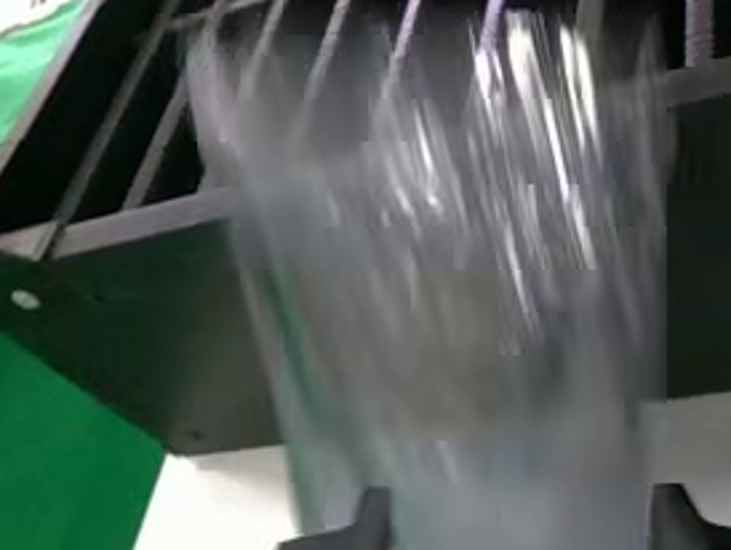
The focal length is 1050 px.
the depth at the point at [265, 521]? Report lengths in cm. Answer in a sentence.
Its depth is about 44.8 cm.
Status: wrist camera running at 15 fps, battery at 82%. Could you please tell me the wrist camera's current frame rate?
The wrist camera is running at 15 fps.
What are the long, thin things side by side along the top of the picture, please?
Thin bars or rods
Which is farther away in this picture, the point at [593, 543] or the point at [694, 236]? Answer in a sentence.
It would be the point at [694, 236].
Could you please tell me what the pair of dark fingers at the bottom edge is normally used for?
Gripping and holding objects
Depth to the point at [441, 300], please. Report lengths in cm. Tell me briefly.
21.4 cm or so.
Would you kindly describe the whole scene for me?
A clear, shiny object, badly blurred by motion, fills the middle of the view above the gripper's dark fingers. Behind it is a dark, box-like structure with thin bars across its top. There are bright green areas on the left and a white surface below.
